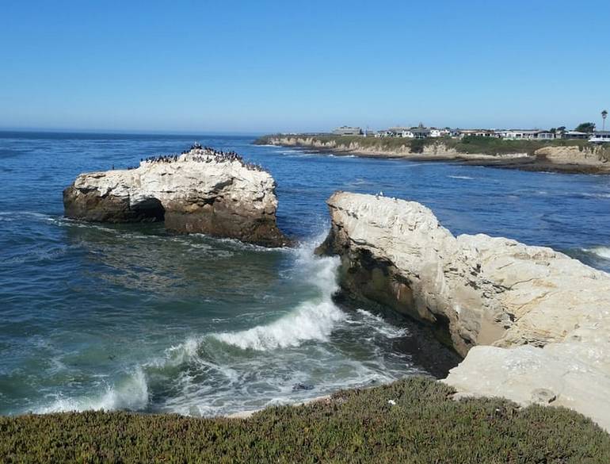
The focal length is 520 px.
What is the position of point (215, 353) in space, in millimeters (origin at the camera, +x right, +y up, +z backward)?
(-3094, -4171, -17844)

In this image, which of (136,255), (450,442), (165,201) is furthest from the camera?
(165,201)

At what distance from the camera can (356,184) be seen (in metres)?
67.9

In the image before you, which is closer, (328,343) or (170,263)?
(328,343)

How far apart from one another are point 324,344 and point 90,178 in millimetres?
26134

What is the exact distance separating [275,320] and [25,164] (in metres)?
70.6

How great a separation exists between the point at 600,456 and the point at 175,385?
37.6 ft

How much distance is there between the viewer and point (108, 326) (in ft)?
64.8

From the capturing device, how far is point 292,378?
16312mm

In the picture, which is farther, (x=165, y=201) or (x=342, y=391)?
(x=165, y=201)

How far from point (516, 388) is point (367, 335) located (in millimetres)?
8959

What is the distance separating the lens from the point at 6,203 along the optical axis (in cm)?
4441

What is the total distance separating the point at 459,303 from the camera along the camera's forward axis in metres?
17.9

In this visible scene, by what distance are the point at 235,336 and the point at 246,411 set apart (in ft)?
17.3

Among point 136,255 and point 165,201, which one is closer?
point 136,255

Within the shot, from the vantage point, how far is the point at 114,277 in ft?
86.3

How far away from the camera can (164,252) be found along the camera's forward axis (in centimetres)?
3167

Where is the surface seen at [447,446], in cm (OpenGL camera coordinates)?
(239, -357, -866)

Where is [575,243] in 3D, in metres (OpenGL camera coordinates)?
(18.57, -0.76, -35.59)

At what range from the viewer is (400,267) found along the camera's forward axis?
70.1 feet

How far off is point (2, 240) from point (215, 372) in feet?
73.9

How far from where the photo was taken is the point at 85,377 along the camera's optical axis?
616 inches

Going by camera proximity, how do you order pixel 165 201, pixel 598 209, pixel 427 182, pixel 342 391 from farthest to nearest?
pixel 427 182, pixel 598 209, pixel 165 201, pixel 342 391
